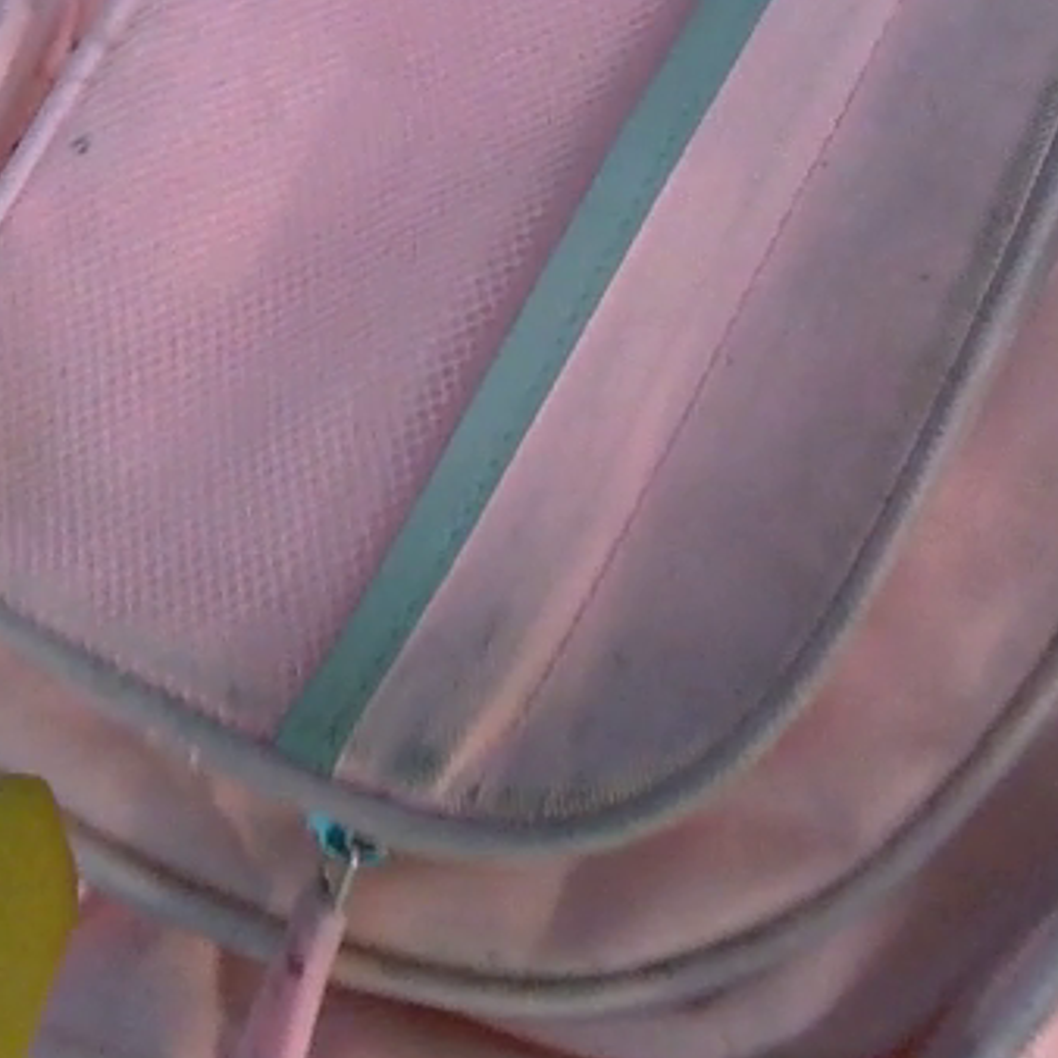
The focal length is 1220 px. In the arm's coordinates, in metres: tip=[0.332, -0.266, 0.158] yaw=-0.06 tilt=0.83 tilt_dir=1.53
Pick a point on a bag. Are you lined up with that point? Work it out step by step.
Bag: pixel (615, 311)
Where the gripper would land if lowered vertically: (692, 850)
Offset right in the picture ≈ -0.009 m
Offset up in the picture ≈ 0.071 m
Picture right, in the arm's axes = (cos(yaw), sin(yaw)) = (cos(-0.06), sin(-0.06)) = (0.998, -0.060)
Picture up, in the arm's axes = (-sin(yaw), cos(yaw)) = (0.060, 0.998)
Move = offset right * picture right + offset up * picture up = -0.009 * (0.998, -0.060) + 0.071 * (0.060, 0.998) = (-0.005, 0.071) m
Goal = tip + move = (0.332, -0.266) + (-0.005, 0.071) = (0.327, -0.195) m
Length of the move = sqrt((-0.005)^2 + 0.071^2) = 0.071 m
Lined up (within 0.02 m)? 0.071 >= 0.02, so no
